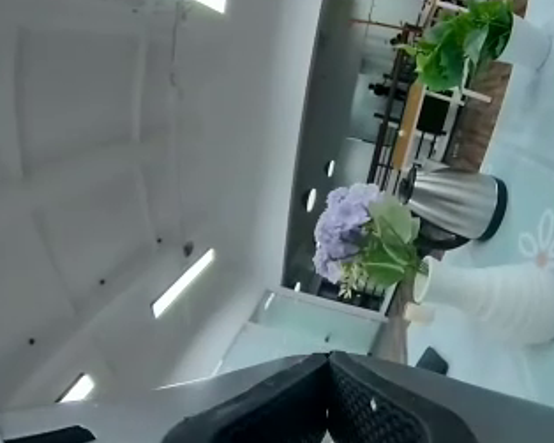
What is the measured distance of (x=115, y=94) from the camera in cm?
272.7

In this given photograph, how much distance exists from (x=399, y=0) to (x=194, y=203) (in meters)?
4.800

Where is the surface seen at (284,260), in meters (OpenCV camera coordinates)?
(0.143, 0.737, 5.038)

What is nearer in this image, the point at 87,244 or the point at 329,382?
the point at 329,382

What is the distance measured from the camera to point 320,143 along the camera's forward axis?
473.7 cm

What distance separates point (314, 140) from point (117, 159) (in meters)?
3.199

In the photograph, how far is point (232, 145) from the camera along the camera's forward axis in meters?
4.206

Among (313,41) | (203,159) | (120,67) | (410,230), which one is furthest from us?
(203,159)

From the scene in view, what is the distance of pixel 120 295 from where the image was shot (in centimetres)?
324.4

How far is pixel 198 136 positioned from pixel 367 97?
2.843m

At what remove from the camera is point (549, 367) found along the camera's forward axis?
0.662 ft

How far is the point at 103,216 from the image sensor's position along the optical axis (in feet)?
9.985

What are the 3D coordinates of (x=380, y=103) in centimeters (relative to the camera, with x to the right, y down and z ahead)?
(169.3, -203.6, 409.0)

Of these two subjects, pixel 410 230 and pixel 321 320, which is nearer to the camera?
pixel 410 230

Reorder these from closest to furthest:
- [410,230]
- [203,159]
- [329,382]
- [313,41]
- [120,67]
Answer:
[329,382] < [410,230] < [120,67] < [313,41] < [203,159]

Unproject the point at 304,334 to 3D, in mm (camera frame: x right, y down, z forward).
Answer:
(477, 2154, 4828)

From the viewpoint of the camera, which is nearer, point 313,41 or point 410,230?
point 410,230

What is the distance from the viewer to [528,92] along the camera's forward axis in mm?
382

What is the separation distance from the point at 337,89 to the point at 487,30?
173.34 inches

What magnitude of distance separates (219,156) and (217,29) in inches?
75.57

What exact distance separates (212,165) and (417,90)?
322.5 cm

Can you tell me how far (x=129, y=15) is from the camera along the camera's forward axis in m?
2.408

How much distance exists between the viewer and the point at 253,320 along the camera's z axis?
15.472 feet
